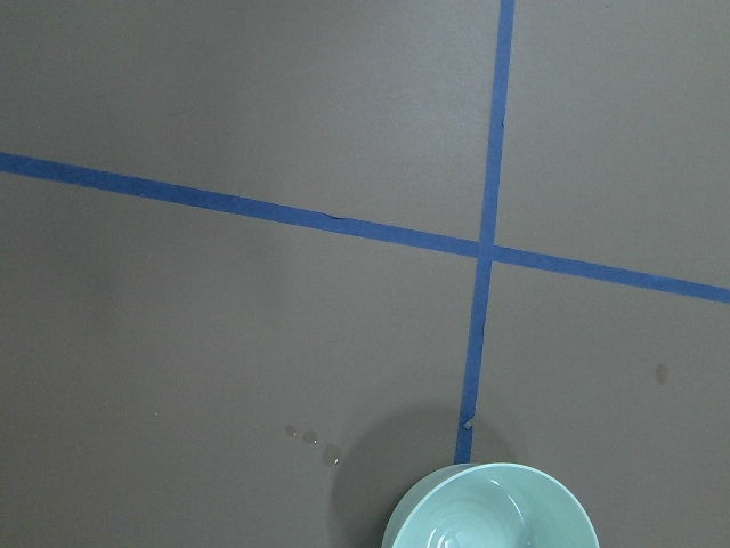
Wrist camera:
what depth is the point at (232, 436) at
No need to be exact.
approximately 29 cm
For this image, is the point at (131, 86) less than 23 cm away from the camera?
nope
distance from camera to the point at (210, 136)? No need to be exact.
approximately 30 cm
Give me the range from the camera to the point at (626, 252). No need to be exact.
approximately 35 cm
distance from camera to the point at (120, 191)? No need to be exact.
approximately 28 cm
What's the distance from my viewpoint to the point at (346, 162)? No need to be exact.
approximately 31 cm
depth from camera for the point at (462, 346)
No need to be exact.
approximately 32 cm
